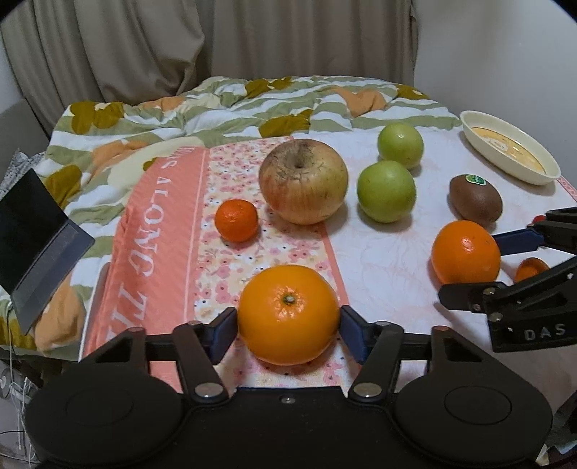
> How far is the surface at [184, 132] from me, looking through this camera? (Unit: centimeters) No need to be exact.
78 cm
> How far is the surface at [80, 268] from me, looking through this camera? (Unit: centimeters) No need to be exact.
45 cm
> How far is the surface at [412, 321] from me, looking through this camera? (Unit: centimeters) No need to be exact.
17 cm
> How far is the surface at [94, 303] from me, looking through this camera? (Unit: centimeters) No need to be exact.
14 cm
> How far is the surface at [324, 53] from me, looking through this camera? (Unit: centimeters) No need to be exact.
114 cm
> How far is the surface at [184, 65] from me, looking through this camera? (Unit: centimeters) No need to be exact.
96 cm
